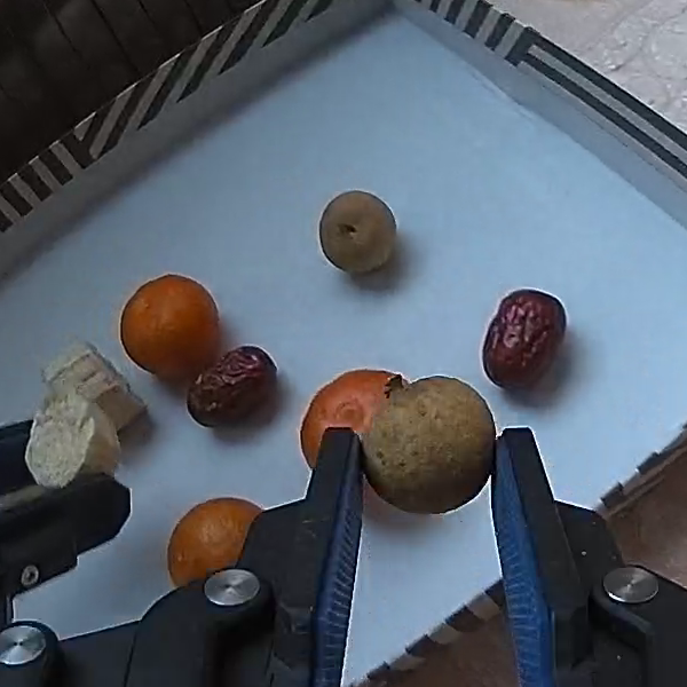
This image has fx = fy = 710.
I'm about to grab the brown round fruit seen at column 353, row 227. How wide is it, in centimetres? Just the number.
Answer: 2.3
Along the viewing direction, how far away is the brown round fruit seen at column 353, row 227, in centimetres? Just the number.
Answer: 20.8
